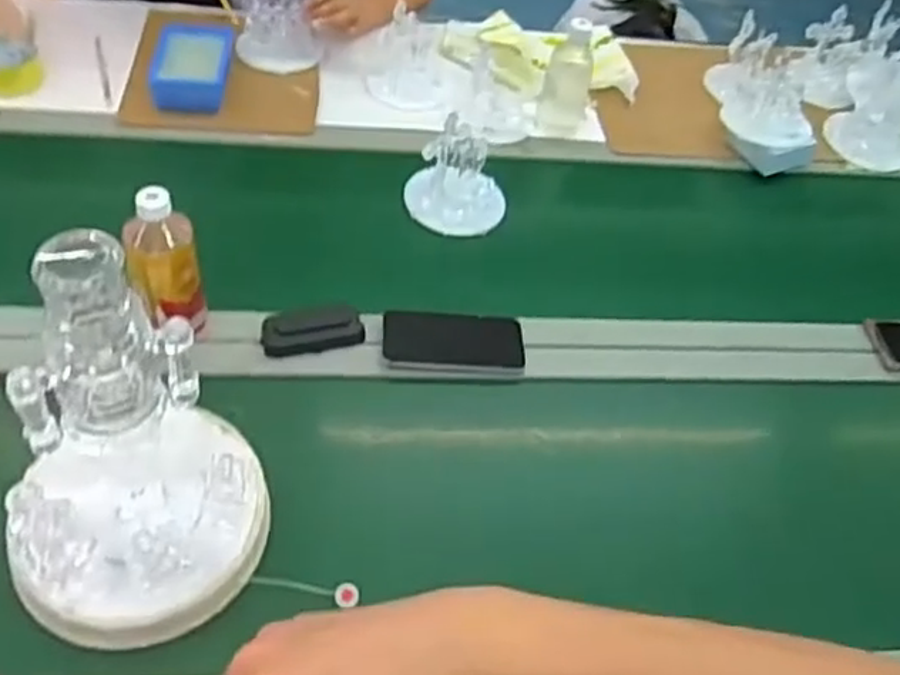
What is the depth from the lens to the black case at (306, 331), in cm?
95.9
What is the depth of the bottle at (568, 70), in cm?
125.0
